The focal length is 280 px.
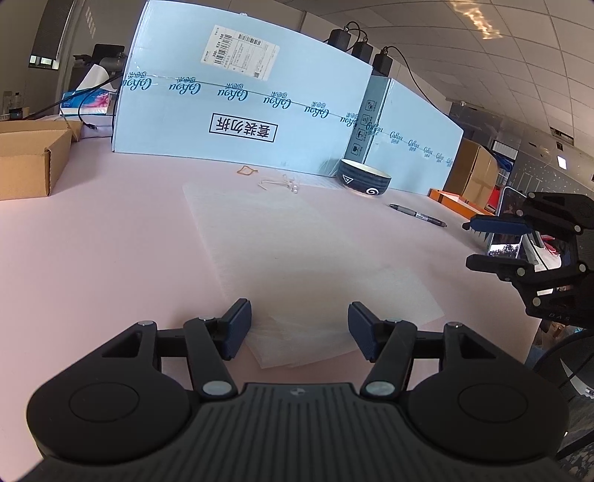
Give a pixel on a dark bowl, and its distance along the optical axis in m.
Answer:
(364, 181), 0.522 m

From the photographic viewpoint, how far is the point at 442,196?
32.97 inches

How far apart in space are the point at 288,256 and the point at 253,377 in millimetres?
134

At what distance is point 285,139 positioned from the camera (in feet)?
1.734

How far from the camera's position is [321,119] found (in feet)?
1.765

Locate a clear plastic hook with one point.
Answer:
[278, 182]

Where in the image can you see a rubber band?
(247,171)

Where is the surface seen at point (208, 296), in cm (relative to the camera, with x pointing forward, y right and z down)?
(16.9, -5.7, 3.5)

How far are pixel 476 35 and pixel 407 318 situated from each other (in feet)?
12.468

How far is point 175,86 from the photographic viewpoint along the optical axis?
384mm

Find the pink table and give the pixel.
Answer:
[112, 240]

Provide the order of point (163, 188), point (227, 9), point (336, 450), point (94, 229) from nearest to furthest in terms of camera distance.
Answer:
point (336, 450) → point (94, 229) → point (163, 188) → point (227, 9)

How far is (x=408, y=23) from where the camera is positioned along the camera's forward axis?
267.4cm

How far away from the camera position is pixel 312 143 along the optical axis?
0.559m

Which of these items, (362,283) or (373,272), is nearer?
(362,283)

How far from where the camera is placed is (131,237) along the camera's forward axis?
7.80 inches

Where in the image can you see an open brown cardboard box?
(30, 159)

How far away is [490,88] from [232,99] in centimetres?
522.4

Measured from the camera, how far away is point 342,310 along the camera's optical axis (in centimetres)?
19.7

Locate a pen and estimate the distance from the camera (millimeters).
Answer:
[418,214], 531 millimeters

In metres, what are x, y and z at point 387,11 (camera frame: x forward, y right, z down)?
(2.561, 1.168, -3.019)

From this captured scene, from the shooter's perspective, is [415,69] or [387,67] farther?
[415,69]

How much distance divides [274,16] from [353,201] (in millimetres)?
4417
